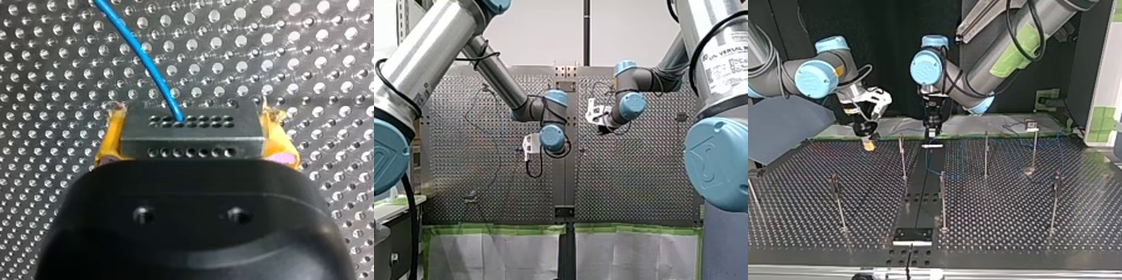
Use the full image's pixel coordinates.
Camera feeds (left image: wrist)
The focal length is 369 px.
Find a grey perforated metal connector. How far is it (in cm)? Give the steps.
Position in the image: (190, 144)
Endpoints: (122, 128), (261, 128)
Size in the image = 261 - 122 = 139 px
Physical size ≈ 4.6 cm
Depth = focal length * physical size / size in the image = 369 * 4.6 / 139 = 12.2 cm
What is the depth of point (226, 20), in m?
0.290
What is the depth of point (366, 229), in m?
0.343
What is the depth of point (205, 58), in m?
0.309
